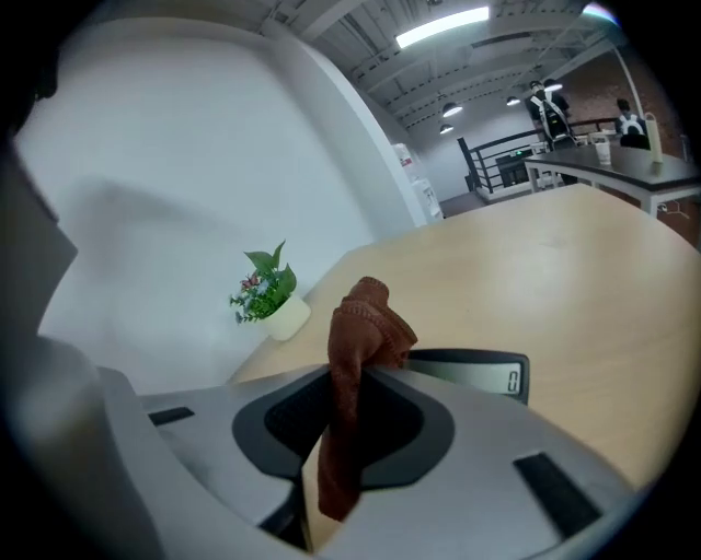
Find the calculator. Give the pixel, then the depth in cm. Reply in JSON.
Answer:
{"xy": [473, 374], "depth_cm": 10.8}

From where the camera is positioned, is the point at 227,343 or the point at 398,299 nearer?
the point at 398,299

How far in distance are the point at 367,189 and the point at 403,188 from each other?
26.7 centimetres

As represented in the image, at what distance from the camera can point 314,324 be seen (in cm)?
39.2

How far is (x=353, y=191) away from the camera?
1.030m

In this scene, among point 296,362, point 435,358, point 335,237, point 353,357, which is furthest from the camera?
point 335,237

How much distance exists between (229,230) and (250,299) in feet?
0.853

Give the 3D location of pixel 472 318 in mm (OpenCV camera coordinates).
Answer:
(165, 53, 187)

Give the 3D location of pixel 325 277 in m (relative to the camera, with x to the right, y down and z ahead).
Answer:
(-0.094, -0.007, 0.651)

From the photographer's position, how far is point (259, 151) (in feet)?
1.770

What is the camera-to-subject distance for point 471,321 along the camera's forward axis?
0.186 m

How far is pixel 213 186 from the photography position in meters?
0.398

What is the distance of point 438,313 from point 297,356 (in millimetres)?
281

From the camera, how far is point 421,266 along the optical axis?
0.363 metres

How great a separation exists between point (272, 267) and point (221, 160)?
0.474m

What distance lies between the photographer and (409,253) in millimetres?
451

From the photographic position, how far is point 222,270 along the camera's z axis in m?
0.404

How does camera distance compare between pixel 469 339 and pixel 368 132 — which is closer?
pixel 469 339

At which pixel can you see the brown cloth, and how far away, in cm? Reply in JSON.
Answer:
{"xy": [367, 321], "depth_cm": 10.5}
